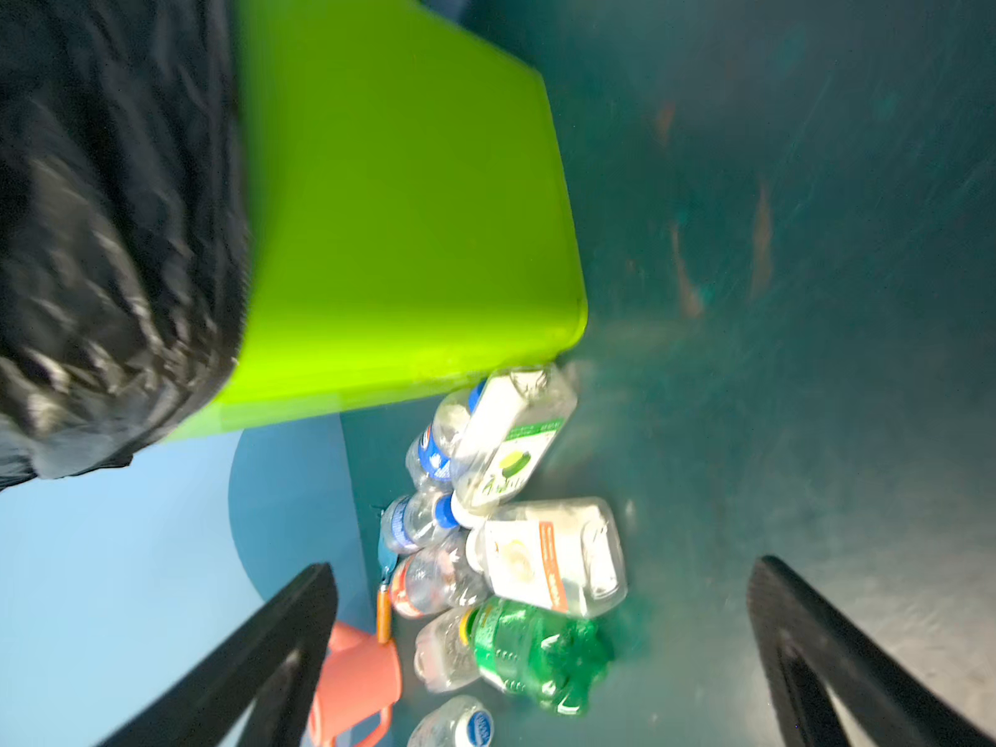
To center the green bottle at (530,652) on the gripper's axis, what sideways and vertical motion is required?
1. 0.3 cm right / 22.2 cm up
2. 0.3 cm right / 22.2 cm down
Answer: 2
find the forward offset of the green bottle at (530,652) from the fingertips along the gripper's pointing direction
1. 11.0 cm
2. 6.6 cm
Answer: 1
